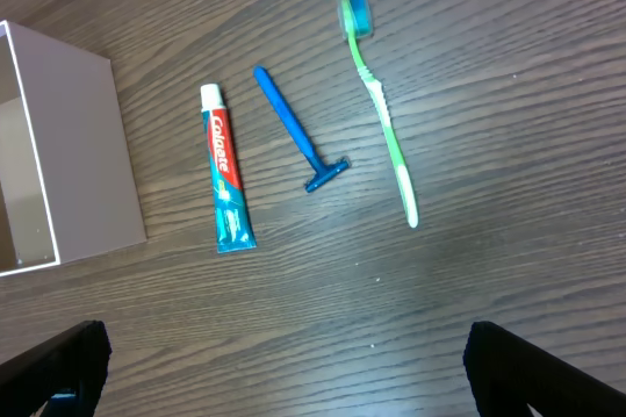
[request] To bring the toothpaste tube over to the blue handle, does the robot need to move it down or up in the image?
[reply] up
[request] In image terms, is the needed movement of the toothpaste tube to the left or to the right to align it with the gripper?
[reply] right
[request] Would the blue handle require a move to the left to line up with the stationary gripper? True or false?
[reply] false
